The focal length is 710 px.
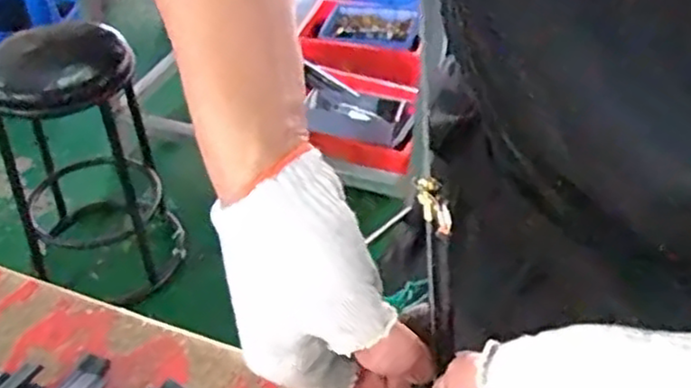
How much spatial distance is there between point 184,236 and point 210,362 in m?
1.182

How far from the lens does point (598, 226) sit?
0.450m

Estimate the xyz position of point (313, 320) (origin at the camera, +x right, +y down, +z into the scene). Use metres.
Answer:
(-0.015, 0.058, 0.322)

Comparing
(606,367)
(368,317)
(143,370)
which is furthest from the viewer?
(143,370)

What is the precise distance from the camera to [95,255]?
5.161ft

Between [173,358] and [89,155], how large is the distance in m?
1.318

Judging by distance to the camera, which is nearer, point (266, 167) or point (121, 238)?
point (266, 167)

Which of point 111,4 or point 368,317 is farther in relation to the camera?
point 111,4

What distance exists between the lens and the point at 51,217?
1664 millimetres

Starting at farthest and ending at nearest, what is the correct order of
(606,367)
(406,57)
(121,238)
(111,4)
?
(111,4) → (406,57) → (121,238) → (606,367)

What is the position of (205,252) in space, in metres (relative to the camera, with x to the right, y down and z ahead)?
(-0.338, 0.140, 1.672)

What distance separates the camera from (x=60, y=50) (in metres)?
1.337

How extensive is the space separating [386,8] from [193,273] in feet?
3.553

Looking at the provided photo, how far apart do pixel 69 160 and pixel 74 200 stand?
105mm

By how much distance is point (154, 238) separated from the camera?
64.43 inches

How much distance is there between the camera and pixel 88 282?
1549 millimetres

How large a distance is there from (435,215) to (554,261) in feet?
0.534

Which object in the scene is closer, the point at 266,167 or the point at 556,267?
the point at 266,167

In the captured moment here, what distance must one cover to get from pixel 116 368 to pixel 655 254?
37.7 cm

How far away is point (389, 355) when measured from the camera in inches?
13.19

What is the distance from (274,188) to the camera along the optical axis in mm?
324

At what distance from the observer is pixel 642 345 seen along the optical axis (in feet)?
0.939

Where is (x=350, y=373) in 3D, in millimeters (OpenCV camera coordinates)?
(2, 88, 349)
